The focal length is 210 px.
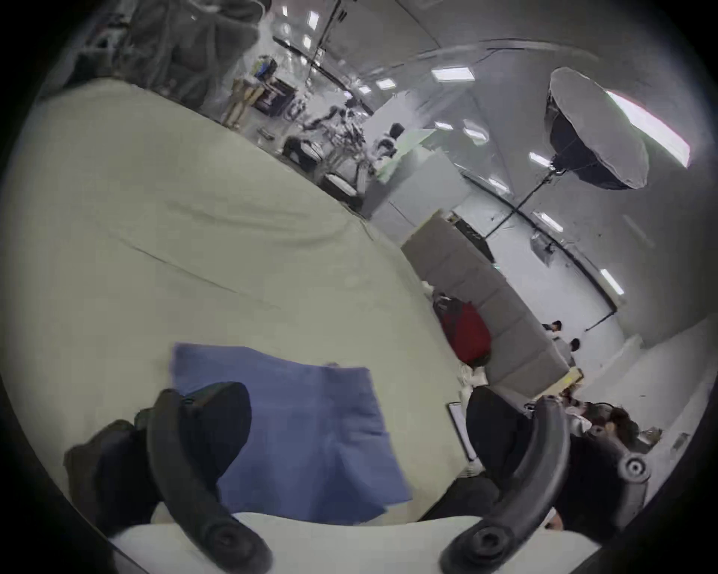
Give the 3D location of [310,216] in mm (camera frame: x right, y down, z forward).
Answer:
(-149, -215, 608)

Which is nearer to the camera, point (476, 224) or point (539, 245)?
point (539, 245)

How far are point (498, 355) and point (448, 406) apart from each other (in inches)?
18.99

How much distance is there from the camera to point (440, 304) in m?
0.919

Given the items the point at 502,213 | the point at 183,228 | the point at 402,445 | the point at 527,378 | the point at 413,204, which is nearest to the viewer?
the point at 183,228

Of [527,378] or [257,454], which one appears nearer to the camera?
[257,454]

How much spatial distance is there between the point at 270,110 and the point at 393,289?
23.651 feet

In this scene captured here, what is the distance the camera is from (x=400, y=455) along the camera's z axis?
247mm

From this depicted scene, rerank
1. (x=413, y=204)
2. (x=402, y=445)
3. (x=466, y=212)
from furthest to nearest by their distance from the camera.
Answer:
(x=466, y=212) → (x=413, y=204) → (x=402, y=445)

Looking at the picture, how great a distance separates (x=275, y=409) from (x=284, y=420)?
0.014 meters

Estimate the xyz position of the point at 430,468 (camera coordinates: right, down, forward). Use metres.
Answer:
(0.119, 0.305, 0.261)

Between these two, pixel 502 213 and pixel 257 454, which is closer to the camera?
pixel 257 454

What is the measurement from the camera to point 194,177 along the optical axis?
0.304 meters

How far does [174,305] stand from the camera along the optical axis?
0.169 m

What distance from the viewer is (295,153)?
2.928 meters

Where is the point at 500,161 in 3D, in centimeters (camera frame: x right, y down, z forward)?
(524.3, -468.2, 589.8)

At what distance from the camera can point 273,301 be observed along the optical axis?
28.9cm

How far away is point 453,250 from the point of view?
3.485 ft

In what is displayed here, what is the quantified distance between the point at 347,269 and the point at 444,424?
0.439 meters

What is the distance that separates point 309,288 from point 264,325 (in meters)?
0.135

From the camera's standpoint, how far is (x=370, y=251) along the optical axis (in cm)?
81.0

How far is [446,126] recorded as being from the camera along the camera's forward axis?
5.255 metres

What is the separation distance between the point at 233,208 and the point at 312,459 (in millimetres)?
423
